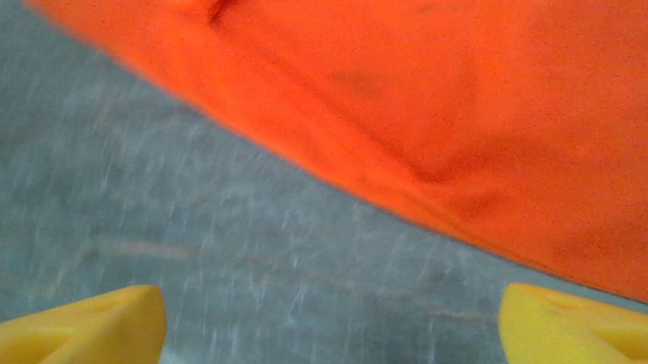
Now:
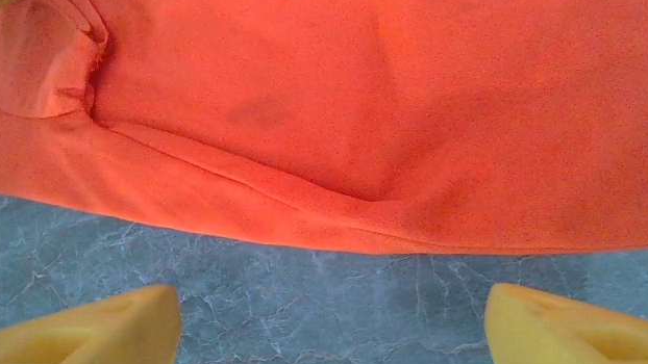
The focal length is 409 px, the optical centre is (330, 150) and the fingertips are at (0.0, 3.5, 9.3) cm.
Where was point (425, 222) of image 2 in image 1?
[462, 211]
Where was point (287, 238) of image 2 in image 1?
[344, 181]
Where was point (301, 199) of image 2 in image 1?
[370, 157]
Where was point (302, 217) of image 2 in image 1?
[364, 170]
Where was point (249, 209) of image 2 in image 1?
[322, 147]
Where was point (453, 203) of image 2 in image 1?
[488, 206]
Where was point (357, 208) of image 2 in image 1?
[413, 181]
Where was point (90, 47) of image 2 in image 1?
out of view
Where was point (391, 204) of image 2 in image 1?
[441, 188]
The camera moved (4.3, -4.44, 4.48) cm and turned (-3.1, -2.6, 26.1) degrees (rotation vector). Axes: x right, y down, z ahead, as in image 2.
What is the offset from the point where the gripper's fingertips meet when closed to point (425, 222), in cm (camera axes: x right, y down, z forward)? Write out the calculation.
In image 1: (462, 211)
Lens distortion: small
Corrected for the turn = (462, 211) rotated by (3.1, 2.6, -26.1) degrees = (491, 121)
Parallax in y = 121 - 222 = -101 px
Pixels from centre = 121 - 150 = -29 px
Depth = (focal length * move down - pixels from centre * move ahead) / parallax = (409 * (-4.44) - (-29) * 4.48) / (-101) = (-1815.96 - (-129.92)) / (-101) = -1686.04 / (-101) = 16.7 cm
Right of the camera = (x - centre x) * depth / focal length = (425 - 330) * 16.7 / 409 = 3.9 cm
Down from the camera = (y - centre y) * depth / focal length = (222 - 150) * 16.7 / 409 = 2.9 cm
Offset = (right, down, depth) - fingertips = (3.9, 2.9, 16.7) - (0.0, 3.5, 9.3) = (3.9, -0.6, 7.4) cm
Would closing now pinch that exact spot? no
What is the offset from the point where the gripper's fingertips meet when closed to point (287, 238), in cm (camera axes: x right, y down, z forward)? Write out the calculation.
In image 1: (344, 181)
Lens distortion: small
Corrected for the turn = (344, 181) rotated by (3.1, 2.6, -26.1) degrees = (369, 146)
Parallax in y = 146 - 238 = -92 px
Pixels from centre = 146 - 150 = -4 px
Depth = (focal length * move down - pixels from centre * move ahead) / parallax = (409 * (-4.44) - (-4) * 4.48) / (-92) = (-1815.96 - (-17.92)) / (-92) = -1798.04 / (-92) = 19.5 cm
Right of the camera = (x - centre x) * depth / focal length = (287 - 330) * 19.5 / 409 = -2.1 cm
Down from the camera = (y - centre y) * depth / focal length = (238 - 150) * 19.5 / 409 = 4.2 cm
Offset = (right, down, depth) - fingertips = (-2.1, 4.2, 19.5) - (0.0, 3.5, 9.3) = (-2.1, 0.7, 10.2) cm
Would closing now pinch that exact spot? no
